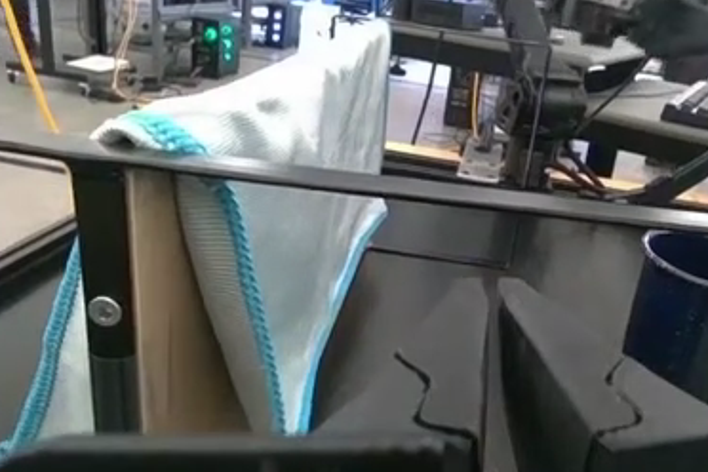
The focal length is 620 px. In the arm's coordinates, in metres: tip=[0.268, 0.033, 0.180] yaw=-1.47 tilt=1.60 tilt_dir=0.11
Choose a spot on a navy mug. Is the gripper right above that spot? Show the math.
Navy mug: at (667, 314)
Where the gripper would land: below the image
Offset right in the image ≈ 0.157 m
Offset up in the image ≈ 0.265 m
Image right, in the arm's axes = (cos(yaw), sin(yaw)) = (cos(-1.47), sin(-1.47)) = (0.101, -0.995)
Image up, in the arm's axes = (-sin(yaw), cos(yaw)) = (0.995, 0.101)
Move = offset right × image right + offset up × image up = 0.157 × (0.101, -0.995) + 0.265 × (0.995, 0.101) = (0.280, -0.129) m
New position = tip + move = (0.268, 0.033) + (0.280, -0.129) = (0.548, -0.096) m
Length of the move = √(0.280² + (-0.129)²) = 0.308 m
Lined up (within 0.02 m)? 0.308 ≥ 0.02, so no
